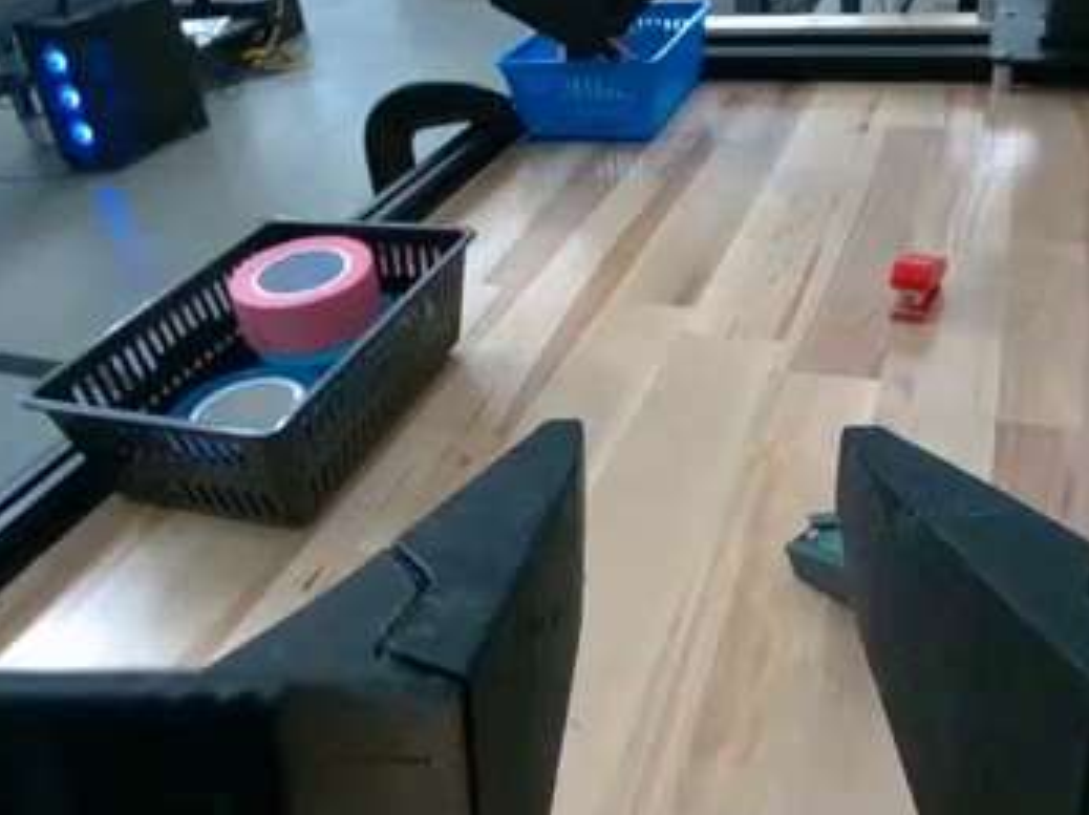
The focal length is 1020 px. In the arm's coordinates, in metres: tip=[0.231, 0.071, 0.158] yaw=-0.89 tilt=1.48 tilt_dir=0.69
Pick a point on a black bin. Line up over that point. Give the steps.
Black bin: pixel (262, 476)
Where the gripper would land: below the picture
Error right in the picture ≈ -0.148 m
Error up in the picture ≈ 0.201 m
Picture right, in the arm's axes = (cos(yaw), sin(yaw)) = (cos(-0.89), sin(-0.89)) = (0.629, -0.777)
Picture up, in the arm's axes = (-sin(yaw), cos(yaw)) = (0.777, 0.629)
Move = error right · picture right + error up · picture up = -0.148 · (0.629, -0.777) + 0.201 · (0.777, 0.629) = (0.063, 0.241) m
Target = tip + move = (0.231, 0.071) + (0.063, 0.241) = (0.294, 0.312) m
Length of the move = √(0.063² + 0.241²) = 0.249 m
Lined up to begin with (within 0.02 m)? 0.249 ≥ 0.02, so no
